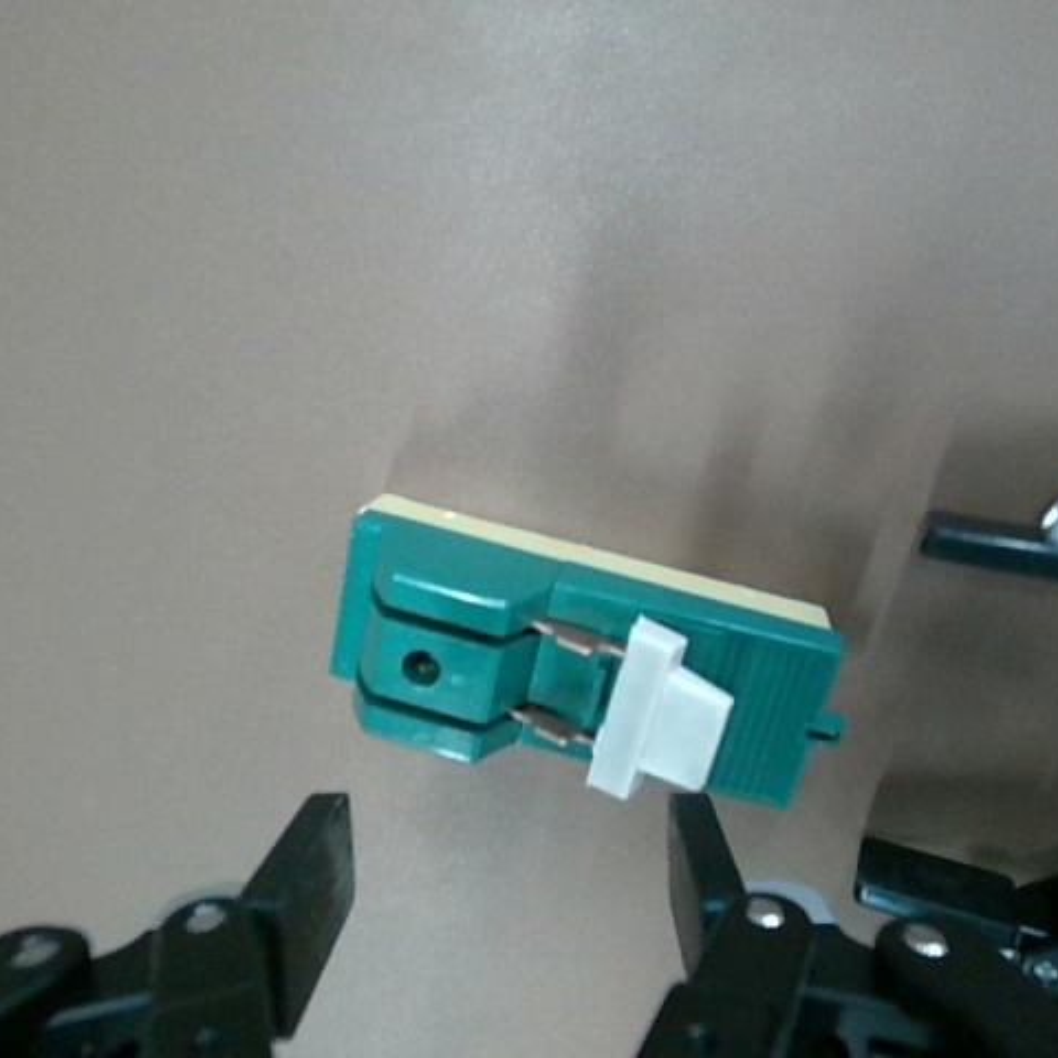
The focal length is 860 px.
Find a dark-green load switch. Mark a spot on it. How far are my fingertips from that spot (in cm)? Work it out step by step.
Where the fingertips would meet: at (507, 843), depth: about 16.4 cm
Dark-green load switch: at (492, 638), depth: about 18.1 cm
Forward = object depth - fingertip depth = 18.1 - 16.4 = 1.7 cm
Right of the fingertips: about -0.4 cm
Down from the fingertips: about -3.7 cm
Straight-line distance = sqrt(forward^2 + right^2 + down^2) = sqrt(1.7^2 + (-0.4)^2 + (-3.7)^2) = 4.1 cm
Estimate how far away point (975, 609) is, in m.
0.21
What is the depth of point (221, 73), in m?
0.20
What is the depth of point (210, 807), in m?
0.26
